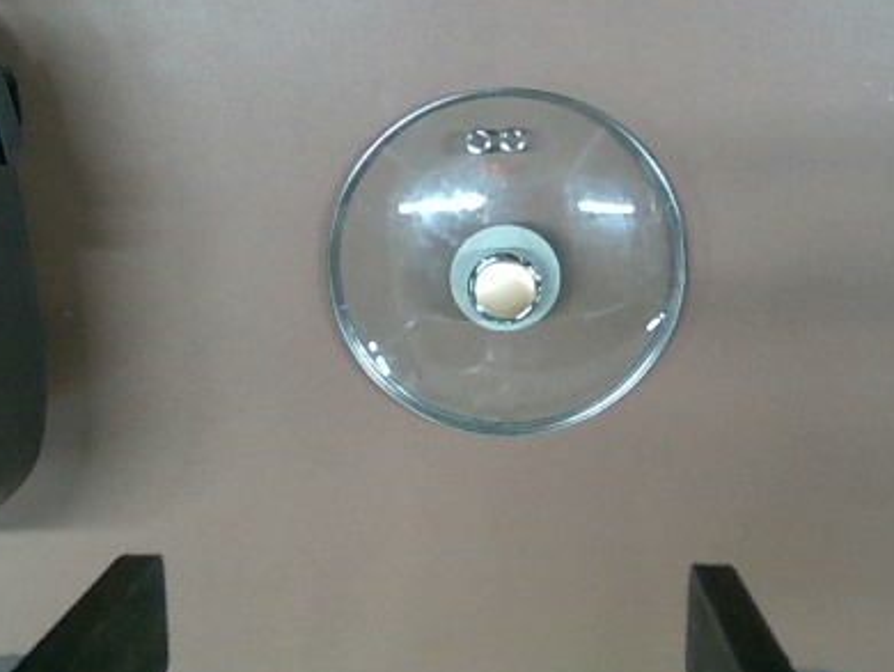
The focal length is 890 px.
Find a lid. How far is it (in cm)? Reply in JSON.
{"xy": [510, 237], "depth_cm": 56.7}
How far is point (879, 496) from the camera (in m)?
0.641
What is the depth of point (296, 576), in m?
0.665
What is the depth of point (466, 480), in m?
0.643
